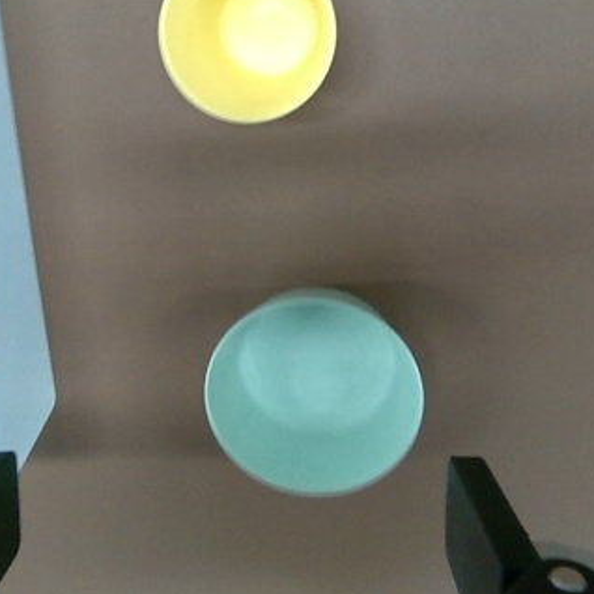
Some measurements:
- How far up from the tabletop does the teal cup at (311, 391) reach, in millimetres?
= 41
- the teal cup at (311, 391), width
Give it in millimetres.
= 119
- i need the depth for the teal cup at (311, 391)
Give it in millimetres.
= 446
